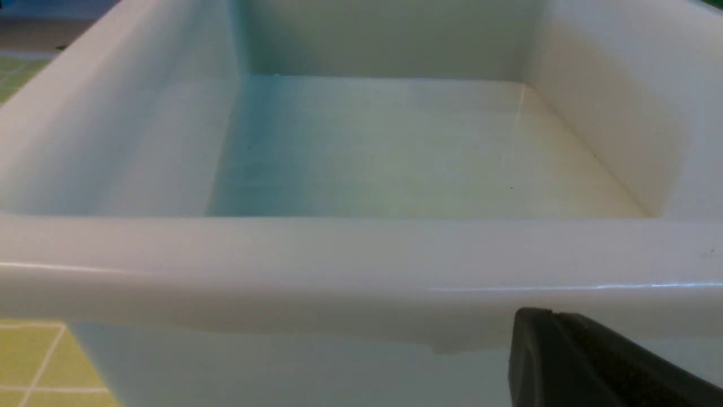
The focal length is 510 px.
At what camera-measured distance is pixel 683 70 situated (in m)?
0.355

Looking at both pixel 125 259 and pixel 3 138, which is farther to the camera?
pixel 3 138

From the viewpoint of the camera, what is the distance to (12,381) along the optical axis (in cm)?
25.2

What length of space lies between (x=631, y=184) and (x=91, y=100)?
1.246 ft

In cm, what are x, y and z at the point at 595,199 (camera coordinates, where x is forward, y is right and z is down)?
(40.1, 18.1, -0.8)

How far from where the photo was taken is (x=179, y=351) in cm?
17.4

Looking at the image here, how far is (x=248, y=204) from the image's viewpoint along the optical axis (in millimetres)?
372

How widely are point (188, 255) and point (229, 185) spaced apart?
274mm

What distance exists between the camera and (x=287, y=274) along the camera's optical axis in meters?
0.123

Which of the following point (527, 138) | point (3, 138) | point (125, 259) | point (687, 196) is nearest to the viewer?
point (125, 259)

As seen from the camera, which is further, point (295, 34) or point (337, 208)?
point (295, 34)

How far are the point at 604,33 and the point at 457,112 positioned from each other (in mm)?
144

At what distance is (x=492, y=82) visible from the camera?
586 millimetres

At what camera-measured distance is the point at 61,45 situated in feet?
2.066

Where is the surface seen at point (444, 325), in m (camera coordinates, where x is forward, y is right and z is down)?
(0.126, 0.020, 0.029)

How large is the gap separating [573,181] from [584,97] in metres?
0.102

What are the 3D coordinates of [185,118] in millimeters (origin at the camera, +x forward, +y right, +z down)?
(334, -116, -59)

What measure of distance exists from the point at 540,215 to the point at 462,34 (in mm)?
264

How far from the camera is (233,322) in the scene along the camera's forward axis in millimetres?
126

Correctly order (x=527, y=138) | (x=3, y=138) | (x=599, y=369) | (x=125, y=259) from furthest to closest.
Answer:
1. (x=527, y=138)
2. (x=3, y=138)
3. (x=125, y=259)
4. (x=599, y=369)

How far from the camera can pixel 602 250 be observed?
0.132 metres

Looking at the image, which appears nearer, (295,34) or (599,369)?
(599,369)

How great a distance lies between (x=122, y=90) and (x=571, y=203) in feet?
1.045
